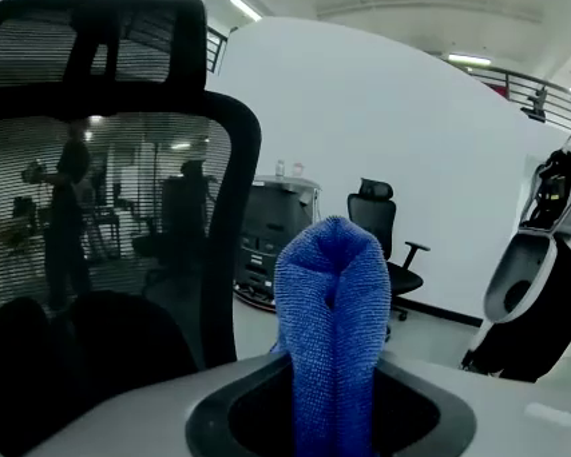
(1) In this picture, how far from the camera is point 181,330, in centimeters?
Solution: approximately 22.6 centimeters
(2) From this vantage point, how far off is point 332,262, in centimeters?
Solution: approximately 9.9 centimeters
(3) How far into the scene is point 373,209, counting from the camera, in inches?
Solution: approximately 64.2 inches
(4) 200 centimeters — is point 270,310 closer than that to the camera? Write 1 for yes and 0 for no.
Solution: 1
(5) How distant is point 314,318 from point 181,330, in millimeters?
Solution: approximately 218 millimeters
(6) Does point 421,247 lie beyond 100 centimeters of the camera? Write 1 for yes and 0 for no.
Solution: 1
